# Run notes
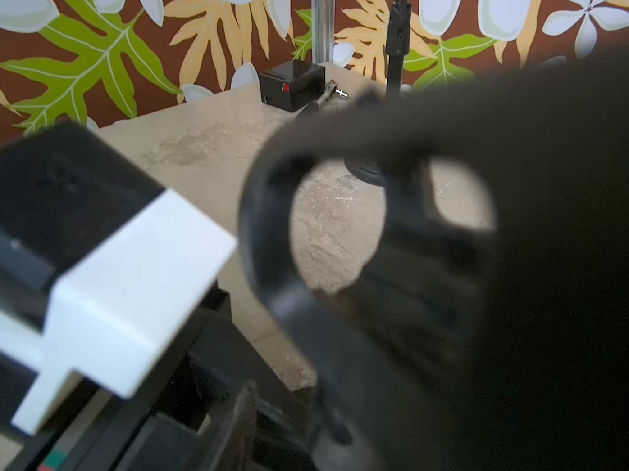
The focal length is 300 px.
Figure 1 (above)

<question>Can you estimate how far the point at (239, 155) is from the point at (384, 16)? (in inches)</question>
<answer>Approximately 16.5 inches.</answer>
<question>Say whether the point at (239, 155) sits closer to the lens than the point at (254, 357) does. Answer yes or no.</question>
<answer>No</answer>
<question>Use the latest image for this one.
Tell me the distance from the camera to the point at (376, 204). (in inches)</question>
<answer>It's about 13.7 inches away.</answer>
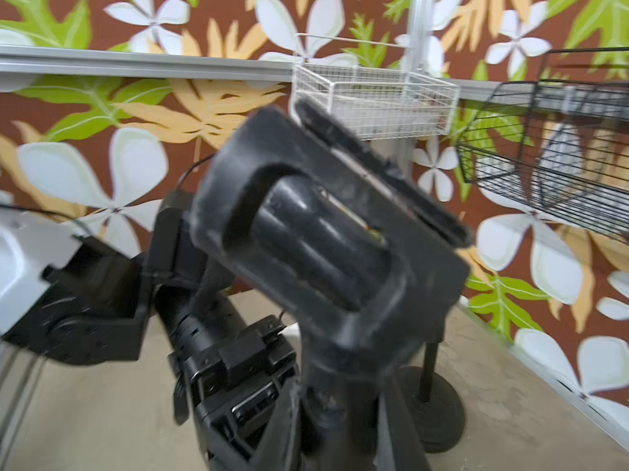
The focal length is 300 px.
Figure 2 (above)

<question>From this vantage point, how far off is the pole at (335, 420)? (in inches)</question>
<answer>2.9 inches from the camera.</answer>
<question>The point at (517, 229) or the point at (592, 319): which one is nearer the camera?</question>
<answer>Should be the point at (592, 319).</answer>
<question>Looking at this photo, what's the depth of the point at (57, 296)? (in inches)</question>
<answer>The point at (57, 296) sits about 8.4 inches away.</answer>
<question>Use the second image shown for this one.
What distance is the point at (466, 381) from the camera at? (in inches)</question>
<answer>Depth: 18.5 inches.</answer>
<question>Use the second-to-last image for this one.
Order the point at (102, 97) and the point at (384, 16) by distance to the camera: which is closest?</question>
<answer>Closer: the point at (102, 97)</answer>
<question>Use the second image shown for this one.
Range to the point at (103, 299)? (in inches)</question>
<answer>The camera is 8.9 inches from the point at (103, 299).</answer>
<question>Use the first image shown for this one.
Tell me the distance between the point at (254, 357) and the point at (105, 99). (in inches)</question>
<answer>They're about 21.9 inches apart.</answer>
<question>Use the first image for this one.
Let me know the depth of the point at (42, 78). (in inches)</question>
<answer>It's roughly 17.6 inches from the lens.</answer>
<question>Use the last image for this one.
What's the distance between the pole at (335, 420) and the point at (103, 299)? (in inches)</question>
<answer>I'd say 8.6 inches.</answer>
